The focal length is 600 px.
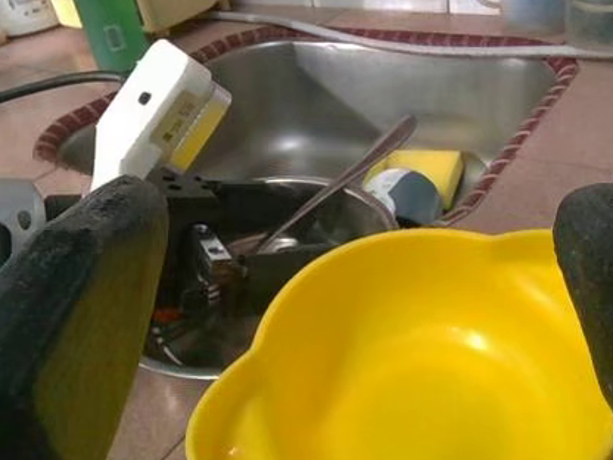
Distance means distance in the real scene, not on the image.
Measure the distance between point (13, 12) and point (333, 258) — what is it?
86.5cm

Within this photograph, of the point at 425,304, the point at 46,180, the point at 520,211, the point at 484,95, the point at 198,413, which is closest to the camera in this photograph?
the point at 198,413

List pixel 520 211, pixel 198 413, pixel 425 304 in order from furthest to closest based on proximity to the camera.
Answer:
pixel 520 211, pixel 425 304, pixel 198 413

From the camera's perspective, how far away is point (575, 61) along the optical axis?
0.479m

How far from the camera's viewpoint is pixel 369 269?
21.6cm

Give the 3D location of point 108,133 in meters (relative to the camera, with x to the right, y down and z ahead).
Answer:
(-0.079, -0.039, 0.235)

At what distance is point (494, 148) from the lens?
0.594 meters

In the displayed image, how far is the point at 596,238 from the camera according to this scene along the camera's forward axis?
0.085 m

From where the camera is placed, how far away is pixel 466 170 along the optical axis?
0.627 metres

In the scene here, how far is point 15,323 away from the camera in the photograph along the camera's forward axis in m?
0.062

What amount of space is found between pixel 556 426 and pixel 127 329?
0.511ft

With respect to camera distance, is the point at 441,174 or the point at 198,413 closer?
the point at 198,413

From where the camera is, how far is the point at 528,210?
1.085ft

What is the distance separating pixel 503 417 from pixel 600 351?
0.125 m

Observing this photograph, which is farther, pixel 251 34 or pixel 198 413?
pixel 251 34

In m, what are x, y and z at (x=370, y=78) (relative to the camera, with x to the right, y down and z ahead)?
(0.071, -0.168, 0.645)

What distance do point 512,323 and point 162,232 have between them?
0.153 m

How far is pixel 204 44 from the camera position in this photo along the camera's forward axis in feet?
2.282

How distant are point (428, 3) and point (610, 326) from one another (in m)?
0.640

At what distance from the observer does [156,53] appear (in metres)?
0.233

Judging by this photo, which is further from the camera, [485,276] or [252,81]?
[252,81]

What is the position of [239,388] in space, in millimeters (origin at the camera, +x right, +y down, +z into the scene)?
(-20, 46, 180)

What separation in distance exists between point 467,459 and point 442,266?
0.211ft
